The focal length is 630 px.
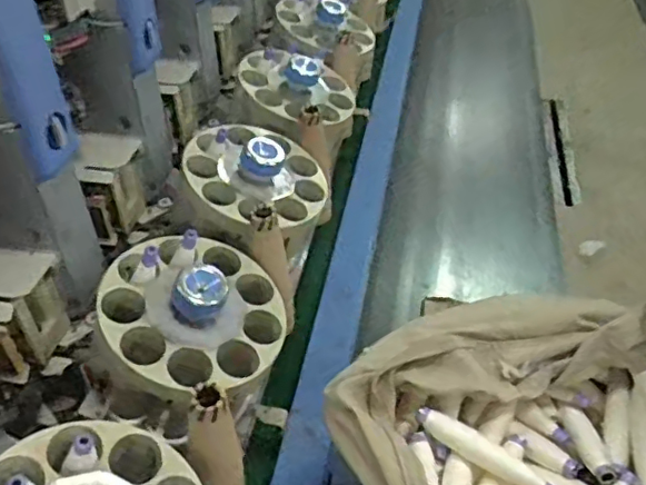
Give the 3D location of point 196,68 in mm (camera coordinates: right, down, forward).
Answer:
(-280, -384, 1369)

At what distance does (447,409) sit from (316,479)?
18.96 inches

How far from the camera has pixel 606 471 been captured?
884 millimetres

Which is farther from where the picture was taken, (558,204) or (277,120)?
(558,204)

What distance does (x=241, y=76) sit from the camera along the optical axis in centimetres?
132.1

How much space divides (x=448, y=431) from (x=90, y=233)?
616 mm

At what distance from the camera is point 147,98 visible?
3.639 feet

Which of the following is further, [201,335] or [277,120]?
[277,120]

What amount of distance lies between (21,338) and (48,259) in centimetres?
12.6

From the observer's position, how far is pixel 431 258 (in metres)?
2.00

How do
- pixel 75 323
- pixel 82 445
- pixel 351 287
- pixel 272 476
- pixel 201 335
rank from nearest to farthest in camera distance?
pixel 82 445, pixel 201 335, pixel 75 323, pixel 272 476, pixel 351 287

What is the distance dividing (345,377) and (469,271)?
1250 mm

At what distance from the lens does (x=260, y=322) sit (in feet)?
2.85

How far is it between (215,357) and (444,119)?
6.972 feet

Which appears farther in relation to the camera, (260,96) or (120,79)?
(260,96)

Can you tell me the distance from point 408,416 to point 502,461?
135mm

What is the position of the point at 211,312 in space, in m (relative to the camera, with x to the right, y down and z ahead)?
(-0.146, 0.091, 0.816)

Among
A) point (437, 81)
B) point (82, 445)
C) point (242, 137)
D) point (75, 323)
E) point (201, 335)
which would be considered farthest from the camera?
point (437, 81)

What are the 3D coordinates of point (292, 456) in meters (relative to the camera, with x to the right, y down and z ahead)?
(-0.062, 0.440, 1.285)

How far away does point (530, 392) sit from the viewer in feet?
3.07

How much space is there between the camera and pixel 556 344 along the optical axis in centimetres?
94.4

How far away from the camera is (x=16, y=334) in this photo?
2.983ft

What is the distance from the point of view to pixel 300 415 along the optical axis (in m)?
1.30
